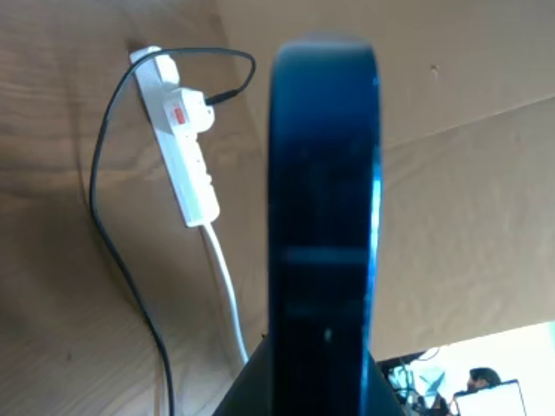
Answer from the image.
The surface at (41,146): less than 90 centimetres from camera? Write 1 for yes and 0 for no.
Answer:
1
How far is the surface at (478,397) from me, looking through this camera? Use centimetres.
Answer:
254.0 centimetres
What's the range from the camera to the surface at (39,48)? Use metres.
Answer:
0.399 metres
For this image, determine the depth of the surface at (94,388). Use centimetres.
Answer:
35.5 centimetres
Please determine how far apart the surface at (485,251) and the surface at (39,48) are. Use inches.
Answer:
31.4 inches
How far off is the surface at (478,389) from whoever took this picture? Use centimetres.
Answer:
256.0 centimetres
